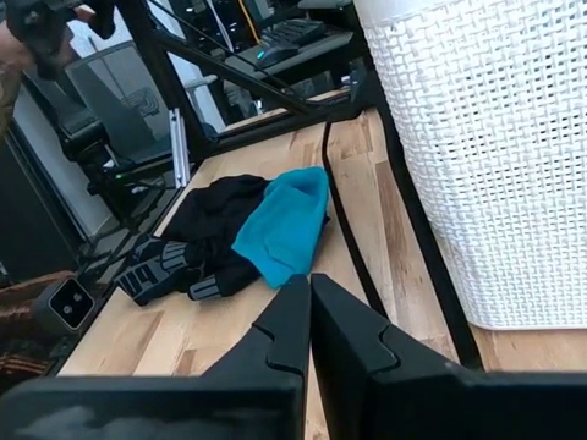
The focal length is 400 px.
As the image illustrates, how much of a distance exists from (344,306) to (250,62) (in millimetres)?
1045

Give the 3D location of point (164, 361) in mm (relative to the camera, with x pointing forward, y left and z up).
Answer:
(334, 111, -121)

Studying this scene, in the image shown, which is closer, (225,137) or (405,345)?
(405,345)

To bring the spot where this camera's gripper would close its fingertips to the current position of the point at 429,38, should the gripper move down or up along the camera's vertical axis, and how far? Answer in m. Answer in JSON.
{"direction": "up", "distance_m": 0.087}

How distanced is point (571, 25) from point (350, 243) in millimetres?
260

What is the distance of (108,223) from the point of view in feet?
9.090

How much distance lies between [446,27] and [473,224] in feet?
0.314

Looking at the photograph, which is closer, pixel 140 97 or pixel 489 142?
pixel 489 142

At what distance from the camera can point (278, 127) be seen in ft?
2.343

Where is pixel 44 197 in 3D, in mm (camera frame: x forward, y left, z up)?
(2196, 1431, 131)

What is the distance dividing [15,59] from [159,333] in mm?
378

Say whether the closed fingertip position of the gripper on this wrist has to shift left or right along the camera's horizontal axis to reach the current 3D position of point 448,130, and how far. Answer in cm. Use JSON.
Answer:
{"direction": "right", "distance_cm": 6.1}

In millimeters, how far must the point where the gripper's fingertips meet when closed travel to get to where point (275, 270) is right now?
258

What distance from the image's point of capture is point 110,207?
276.1 cm

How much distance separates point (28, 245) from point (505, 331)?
2.647 m

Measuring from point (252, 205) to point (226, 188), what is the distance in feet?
0.149

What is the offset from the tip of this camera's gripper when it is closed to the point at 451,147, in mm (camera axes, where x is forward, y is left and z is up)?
(68, -64, 51)

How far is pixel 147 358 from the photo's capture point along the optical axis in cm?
34.5

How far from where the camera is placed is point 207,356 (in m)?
0.323

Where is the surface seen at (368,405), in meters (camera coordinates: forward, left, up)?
(0.059, -0.011, -0.028)

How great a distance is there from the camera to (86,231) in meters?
2.559

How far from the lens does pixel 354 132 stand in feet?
2.013

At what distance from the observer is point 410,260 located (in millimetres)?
334

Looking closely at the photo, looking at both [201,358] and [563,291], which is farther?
[201,358]

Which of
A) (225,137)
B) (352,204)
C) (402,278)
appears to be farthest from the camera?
(225,137)

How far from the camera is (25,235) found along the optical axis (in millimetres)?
2242

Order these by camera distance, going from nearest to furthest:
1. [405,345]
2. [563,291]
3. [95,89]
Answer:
[405,345] < [563,291] < [95,89]
